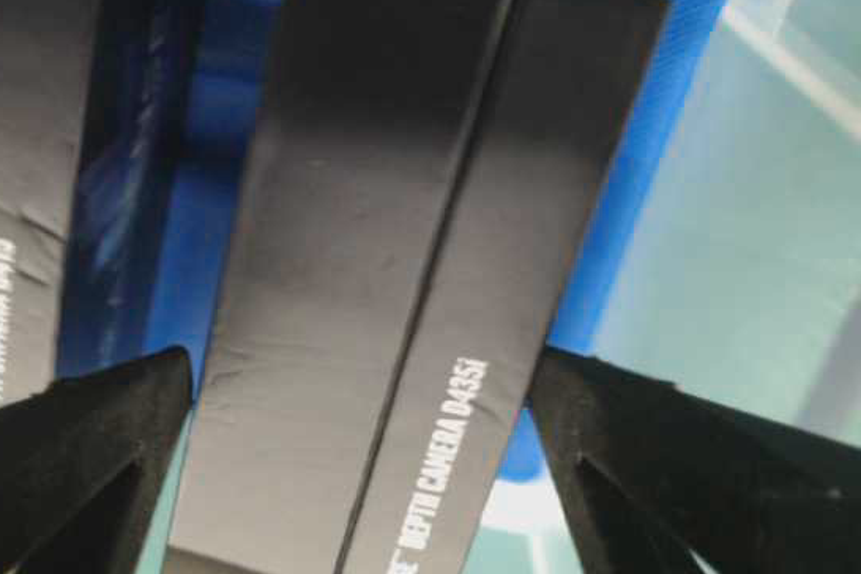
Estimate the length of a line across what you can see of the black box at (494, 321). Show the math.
Physical span ~ 2.0 cm
Edges: (424, 300), (544, 336)
Apparent span = sqrt((544 - 424)**2 + (336 - 300)**2) = 125 px
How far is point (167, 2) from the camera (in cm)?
19.5
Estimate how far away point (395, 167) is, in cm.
15.1
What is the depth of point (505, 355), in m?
0.162
